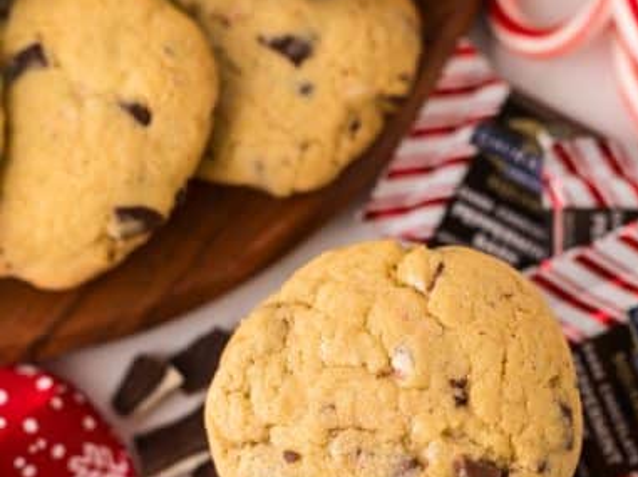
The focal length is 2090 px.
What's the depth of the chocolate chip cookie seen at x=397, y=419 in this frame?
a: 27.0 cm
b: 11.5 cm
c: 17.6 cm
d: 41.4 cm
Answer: d
